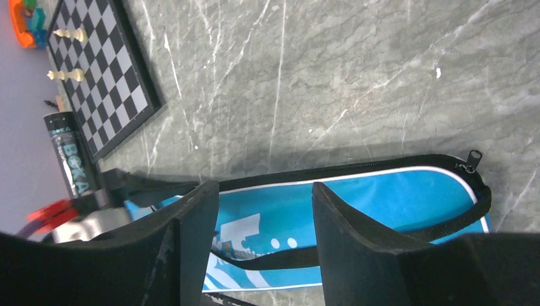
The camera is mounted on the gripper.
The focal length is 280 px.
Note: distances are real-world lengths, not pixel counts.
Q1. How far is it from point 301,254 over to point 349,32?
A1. 9.0 inches.

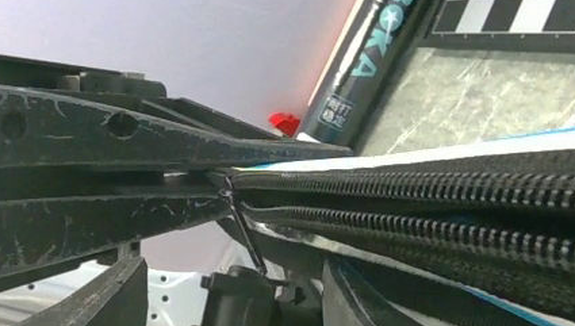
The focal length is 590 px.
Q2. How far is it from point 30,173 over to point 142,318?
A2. 2.3 inches.

